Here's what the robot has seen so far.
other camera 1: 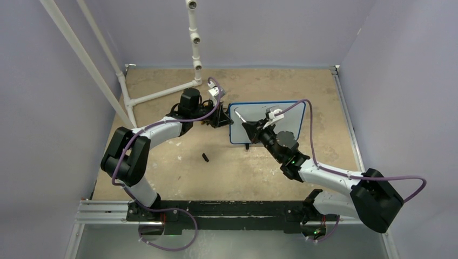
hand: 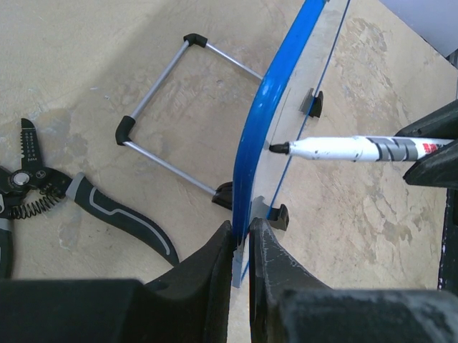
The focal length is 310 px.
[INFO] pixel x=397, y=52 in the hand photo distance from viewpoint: 48.1 centimeters
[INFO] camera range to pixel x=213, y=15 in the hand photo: 36.5 centimeters
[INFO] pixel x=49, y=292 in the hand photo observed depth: 3.6 centimeters
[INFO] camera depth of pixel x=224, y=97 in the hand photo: 33.0 centimeters
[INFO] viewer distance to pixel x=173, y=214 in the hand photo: 26.9 centimeters
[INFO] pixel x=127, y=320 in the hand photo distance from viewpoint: 3.3 centimeters
